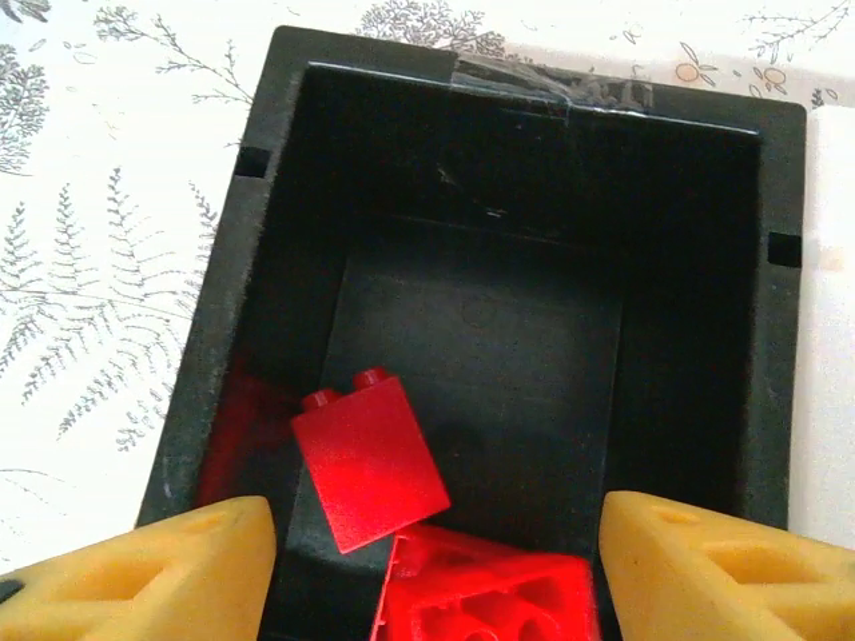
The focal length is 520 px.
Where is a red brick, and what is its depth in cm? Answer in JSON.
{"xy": [372, 461], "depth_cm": 13.9}
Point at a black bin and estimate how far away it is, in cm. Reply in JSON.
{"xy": [242, 267], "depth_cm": 10.5}
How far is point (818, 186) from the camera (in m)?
0.107
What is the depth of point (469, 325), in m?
0.180
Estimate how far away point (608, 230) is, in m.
0.170
